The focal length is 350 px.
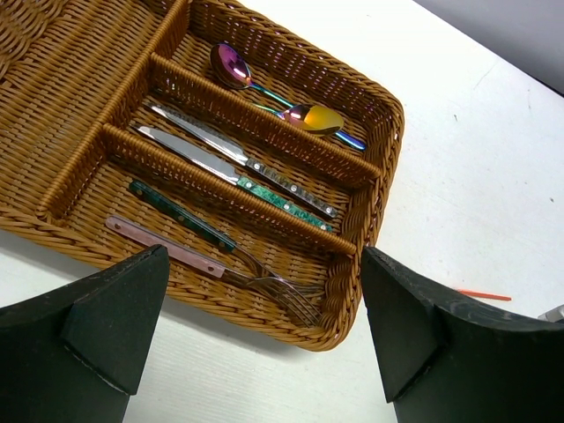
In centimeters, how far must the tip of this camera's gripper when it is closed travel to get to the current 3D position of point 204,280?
19.4

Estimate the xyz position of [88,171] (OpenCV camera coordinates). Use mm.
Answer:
(-165, -38, 304)

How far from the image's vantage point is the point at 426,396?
3.29 inches

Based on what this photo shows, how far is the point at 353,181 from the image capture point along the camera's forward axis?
0.385 meters

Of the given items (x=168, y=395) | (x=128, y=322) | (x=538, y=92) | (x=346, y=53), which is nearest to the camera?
(x=128, y=322)

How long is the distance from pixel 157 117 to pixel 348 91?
0.703 ft

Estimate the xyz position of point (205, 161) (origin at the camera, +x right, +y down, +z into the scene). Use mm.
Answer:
(-72, -55, 356)

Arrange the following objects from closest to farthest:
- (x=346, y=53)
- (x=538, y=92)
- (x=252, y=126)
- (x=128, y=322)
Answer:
(x=128, y=322)
(x=252, y=126)
(x=346, y=53)
(x=538, y=92)

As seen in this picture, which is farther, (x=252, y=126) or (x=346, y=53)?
(x=346, y=53)

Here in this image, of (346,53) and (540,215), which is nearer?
(346,53)

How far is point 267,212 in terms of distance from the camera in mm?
316

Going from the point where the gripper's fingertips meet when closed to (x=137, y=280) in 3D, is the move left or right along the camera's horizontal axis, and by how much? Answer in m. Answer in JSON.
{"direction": "left", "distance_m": 0.042}

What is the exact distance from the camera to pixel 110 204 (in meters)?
0.321

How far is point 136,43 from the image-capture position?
368mm

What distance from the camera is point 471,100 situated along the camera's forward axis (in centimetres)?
52.9

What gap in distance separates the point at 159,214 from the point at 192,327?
0.112 metres

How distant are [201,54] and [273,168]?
0.155m

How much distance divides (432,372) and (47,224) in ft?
0.891

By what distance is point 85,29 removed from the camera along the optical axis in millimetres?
352

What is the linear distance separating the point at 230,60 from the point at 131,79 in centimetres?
11.5

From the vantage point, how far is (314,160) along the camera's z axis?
0.375m

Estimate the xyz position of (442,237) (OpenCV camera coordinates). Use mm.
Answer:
(217, 29, 446)

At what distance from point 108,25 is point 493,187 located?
21.14 inches

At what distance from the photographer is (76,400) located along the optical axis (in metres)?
0.083

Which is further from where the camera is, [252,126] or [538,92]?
[538,92]

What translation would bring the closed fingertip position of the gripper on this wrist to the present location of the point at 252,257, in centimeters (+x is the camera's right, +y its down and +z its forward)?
(-1.7, 2.6, 19.3)

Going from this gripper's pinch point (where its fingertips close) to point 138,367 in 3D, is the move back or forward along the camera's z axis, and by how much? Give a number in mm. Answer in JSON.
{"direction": "back", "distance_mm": 31}
